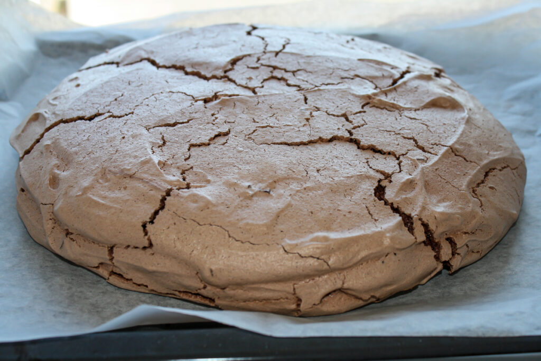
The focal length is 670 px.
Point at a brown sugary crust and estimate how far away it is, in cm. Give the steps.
Pixel: (268, 168)
Endpoints: (21, 161), (525, 176)
Apparent size = sqrt((525 - 21)**2 + (176 - 161)**2) = 504 px
True size ~ 24.5 cm
Distance = focal length * true size / apparent size = 670 * 24.5 / 504 = 32.6 cm
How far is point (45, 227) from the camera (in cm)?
32.4
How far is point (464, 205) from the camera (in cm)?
32.0
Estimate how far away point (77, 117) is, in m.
0.355
